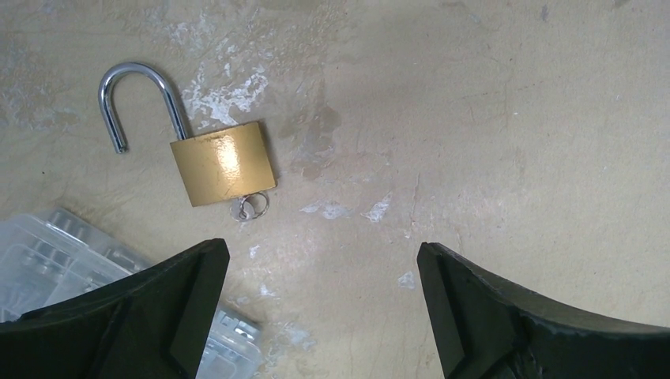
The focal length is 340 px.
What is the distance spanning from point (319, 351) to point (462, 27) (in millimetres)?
297

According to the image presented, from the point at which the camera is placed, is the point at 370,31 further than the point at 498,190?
No

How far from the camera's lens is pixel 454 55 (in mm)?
254

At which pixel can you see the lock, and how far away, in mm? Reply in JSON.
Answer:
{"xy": [224, 162], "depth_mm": 248}

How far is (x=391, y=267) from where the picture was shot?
29.5cm

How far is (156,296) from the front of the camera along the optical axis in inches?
3.55

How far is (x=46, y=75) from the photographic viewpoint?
24.2cm

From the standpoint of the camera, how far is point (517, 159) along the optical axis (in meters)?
0.28

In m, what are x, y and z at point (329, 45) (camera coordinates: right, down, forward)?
(-0.007, -0.106, 0.247)

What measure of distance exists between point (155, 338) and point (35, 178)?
256 mm

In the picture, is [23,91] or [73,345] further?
[23,91]

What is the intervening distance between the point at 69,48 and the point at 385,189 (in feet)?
0.83

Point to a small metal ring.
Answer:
(251, 206)

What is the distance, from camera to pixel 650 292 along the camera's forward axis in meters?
0.32

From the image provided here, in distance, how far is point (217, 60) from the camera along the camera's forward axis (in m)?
0.25

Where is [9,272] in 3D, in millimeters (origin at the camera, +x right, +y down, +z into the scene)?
(-228, 56, 234)

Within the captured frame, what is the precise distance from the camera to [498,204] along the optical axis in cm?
28.6

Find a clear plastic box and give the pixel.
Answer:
(47,253)

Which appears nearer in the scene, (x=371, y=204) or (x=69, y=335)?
(x=69, y=335)

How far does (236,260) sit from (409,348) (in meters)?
0.18
